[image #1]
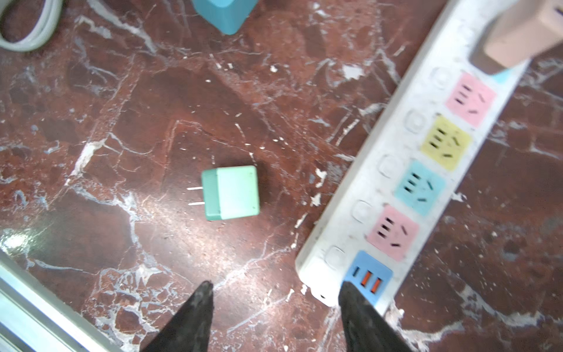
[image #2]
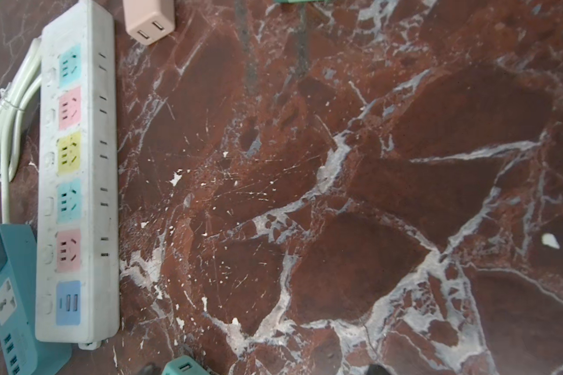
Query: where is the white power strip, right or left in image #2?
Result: left
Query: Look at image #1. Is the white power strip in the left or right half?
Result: right
